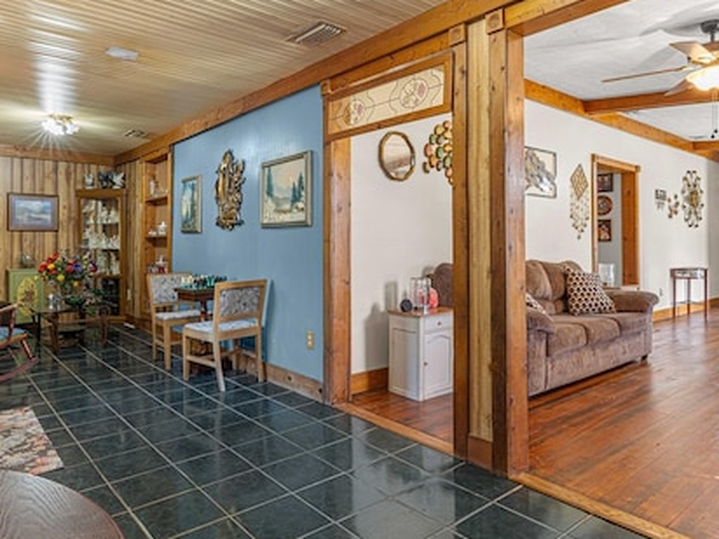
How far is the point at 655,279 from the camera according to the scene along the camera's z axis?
7.75 metres

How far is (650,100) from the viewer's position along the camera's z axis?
5476 mm

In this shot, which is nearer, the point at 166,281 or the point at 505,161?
the point at 505,161

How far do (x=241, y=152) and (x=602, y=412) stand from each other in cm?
362

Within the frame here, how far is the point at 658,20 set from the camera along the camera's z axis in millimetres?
3622

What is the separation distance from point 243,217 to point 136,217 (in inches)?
115

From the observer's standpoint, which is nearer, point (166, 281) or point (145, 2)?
point (145, 2)

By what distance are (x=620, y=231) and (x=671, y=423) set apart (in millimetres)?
4694

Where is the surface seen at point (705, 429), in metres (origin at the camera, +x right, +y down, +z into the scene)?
(2.10, 0.97, 3.35)

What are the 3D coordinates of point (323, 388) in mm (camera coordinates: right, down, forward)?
(-274, 871, 3887)

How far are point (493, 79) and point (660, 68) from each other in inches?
112

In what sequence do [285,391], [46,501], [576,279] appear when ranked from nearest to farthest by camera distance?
1. [46,501]
2. [285,391]
3. [576,279]

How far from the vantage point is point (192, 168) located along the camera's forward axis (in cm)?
573

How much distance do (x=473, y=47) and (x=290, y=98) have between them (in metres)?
1.85

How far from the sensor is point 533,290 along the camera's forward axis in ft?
15.7

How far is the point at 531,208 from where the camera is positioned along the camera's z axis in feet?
18.0

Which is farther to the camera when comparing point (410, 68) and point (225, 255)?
point (225, 255)

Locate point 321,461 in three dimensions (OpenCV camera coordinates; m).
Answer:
(-0.21, 1.03, 2.85)

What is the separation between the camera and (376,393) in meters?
4.20

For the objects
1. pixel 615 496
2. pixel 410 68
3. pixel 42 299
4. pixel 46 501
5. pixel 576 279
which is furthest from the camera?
pixel 42 299

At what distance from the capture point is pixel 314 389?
3998mm

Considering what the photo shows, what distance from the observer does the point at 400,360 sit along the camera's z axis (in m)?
4.13

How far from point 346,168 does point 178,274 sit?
250cm
